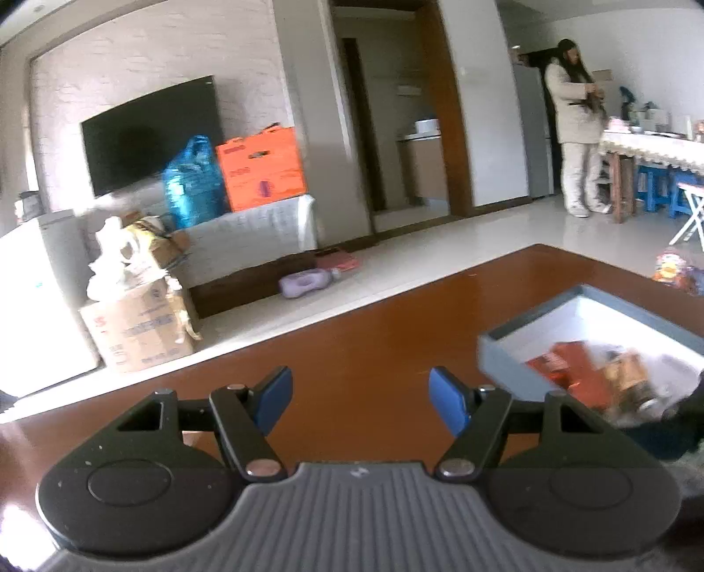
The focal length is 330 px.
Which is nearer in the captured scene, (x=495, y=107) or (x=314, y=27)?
(x=314, y=27)

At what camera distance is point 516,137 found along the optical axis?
2957 millimetres

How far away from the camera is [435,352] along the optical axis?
0.38 meters

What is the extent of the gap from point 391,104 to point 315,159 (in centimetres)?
213.9

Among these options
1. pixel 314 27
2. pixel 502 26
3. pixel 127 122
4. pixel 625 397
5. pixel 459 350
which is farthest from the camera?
pixel 502 26

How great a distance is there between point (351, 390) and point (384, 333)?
0.12m

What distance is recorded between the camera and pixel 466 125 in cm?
269.6

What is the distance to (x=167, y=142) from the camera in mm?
1758

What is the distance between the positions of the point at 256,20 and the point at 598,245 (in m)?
3.03

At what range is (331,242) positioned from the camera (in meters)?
2.51

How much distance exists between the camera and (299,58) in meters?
1.96

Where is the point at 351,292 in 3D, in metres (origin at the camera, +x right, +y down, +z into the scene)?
(-0.035, 0.016, 1.821)

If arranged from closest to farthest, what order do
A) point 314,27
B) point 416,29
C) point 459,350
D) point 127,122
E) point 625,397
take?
point 625,397 → point 459,350 → point 127,122 → point 314,27 → point 416,29

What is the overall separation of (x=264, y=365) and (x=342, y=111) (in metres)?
2.30

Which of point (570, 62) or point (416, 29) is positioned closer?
point (570, 62)

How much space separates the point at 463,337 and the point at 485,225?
101.33 inches

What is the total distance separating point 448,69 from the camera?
2460 millimetres

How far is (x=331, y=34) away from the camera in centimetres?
194.9

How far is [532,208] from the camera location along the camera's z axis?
3.05m

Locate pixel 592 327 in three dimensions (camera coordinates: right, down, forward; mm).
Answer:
(294, 47, 332)

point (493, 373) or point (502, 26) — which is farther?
point (502, 26)

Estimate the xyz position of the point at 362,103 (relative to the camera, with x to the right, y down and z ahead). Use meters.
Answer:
(0.062, -2.295, 3.562)

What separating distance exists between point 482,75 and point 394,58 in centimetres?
145.6
